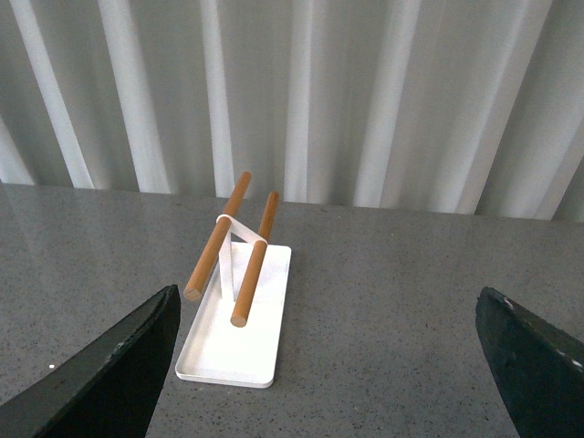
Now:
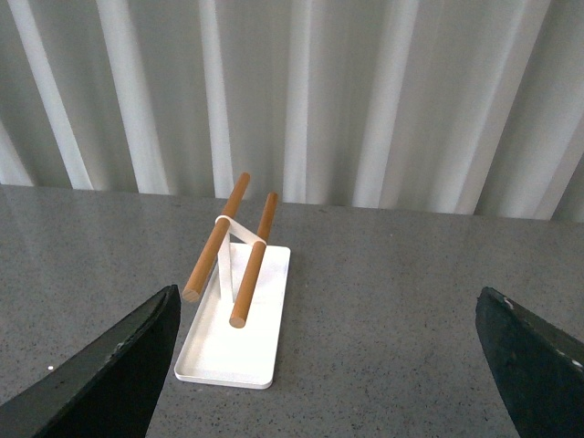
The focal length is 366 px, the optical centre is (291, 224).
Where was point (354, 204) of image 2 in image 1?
[355, 204]
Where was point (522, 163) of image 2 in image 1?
[523, 163]
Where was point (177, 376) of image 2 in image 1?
[178, 375]
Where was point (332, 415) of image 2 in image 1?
[333, 414]
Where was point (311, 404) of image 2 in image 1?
[312, 403]
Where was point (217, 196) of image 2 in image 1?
[218, 195]
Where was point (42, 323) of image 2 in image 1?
[43, 322]
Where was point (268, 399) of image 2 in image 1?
[269, 398]
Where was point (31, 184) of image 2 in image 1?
[32, 183]
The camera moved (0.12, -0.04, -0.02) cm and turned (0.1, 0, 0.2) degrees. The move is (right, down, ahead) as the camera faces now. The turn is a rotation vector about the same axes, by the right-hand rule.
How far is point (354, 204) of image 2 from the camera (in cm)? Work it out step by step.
Match in image 1: (355, 204)
Lens distortion: small
With the camera's turn undone = (355, 204) rotated by (-0.1, 0, -0.2) degrees = (355, 204)
Shift in x = 355 - 354 = 1 px, too small to triangulate
Depth ≈ 73.9 cm
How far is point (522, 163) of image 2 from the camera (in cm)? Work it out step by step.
Match in image 1: (523, 163)
Lens distortion: small
With the camera's turn undone = (523, 163) rotated by (-0.1, 0, -0.2) degrees = (523, 163)
Shift in x = 523 - 522 = 1 px, too small to triangulate
Depth ≈ 68.1 cm
